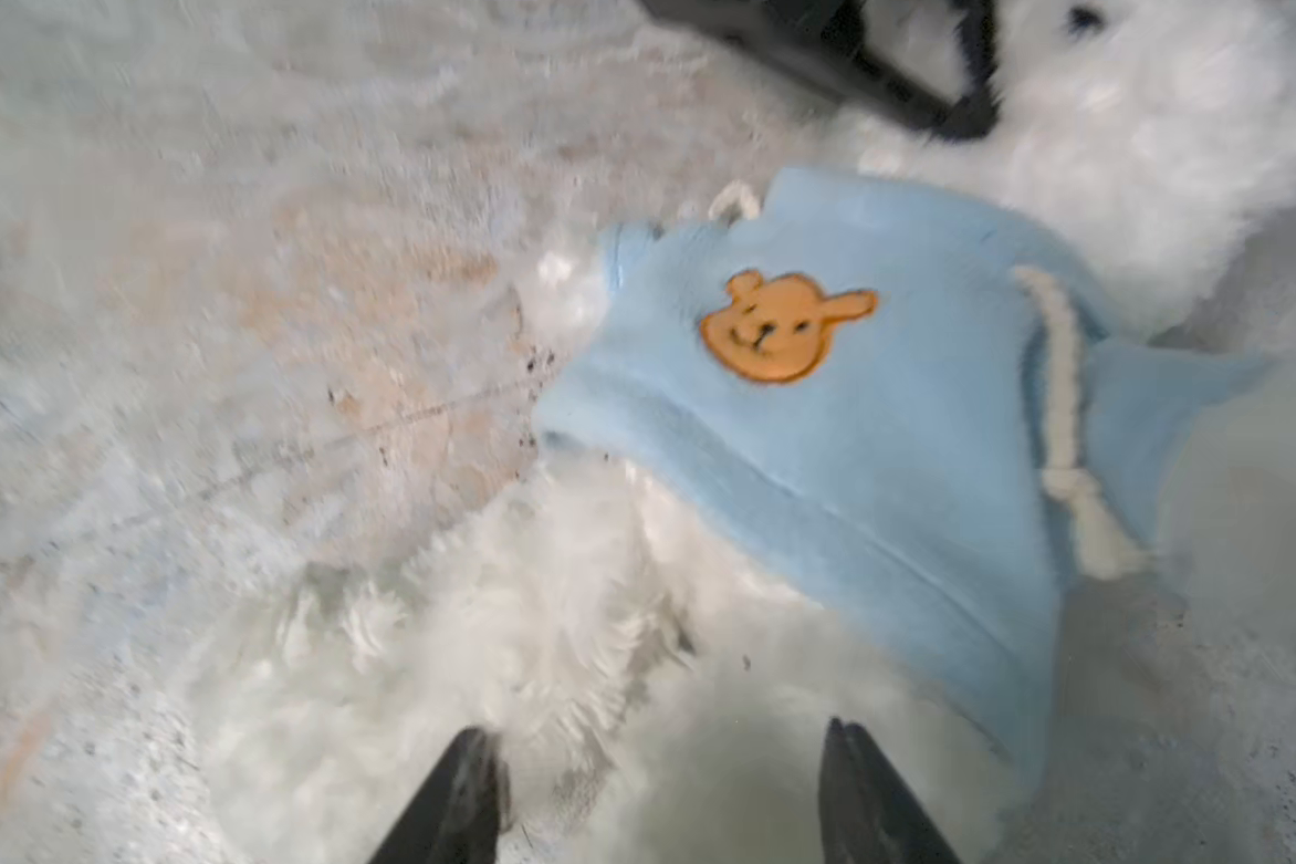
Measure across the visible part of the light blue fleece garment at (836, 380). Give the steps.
Physical size ≈ 12.7 cm
Edges: (606, 241), (1065, 520)
Size in the image = √((1065 - 606)² + (520 - 241)²) = 537 px
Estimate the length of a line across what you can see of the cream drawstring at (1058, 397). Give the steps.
Physical size ≈ 6.3 cm
Edges: (1021, 265), (1111, 580)
Size in the image = √((1111 - 1021)² + (580 - 265)²) = 328 px
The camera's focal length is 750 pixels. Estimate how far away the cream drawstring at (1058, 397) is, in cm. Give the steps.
Distance = focal length × physical size / size in the image = 750 × 6.3 / 328 = 14.4 cm
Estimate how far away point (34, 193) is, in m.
0.291
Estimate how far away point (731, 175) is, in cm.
28.8
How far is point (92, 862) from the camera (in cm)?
19.6
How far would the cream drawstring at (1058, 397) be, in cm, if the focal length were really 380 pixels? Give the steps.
Distance = focal length × physical size / size in the image = 380 × 6.3 / 328 = 7.3 cm
